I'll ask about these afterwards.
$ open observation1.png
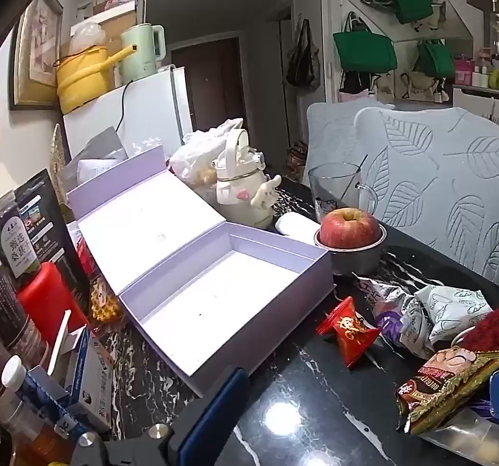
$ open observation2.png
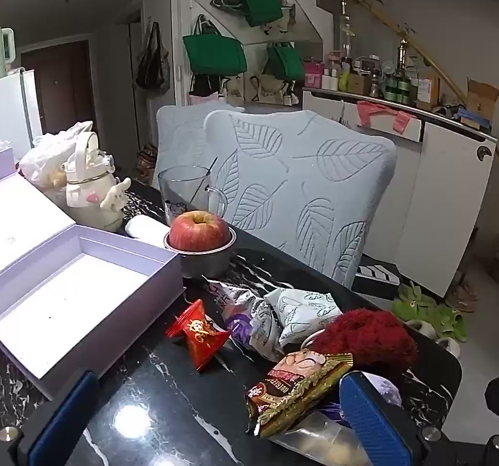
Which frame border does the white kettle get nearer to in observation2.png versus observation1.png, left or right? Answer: Left
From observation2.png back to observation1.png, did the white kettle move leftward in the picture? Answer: No
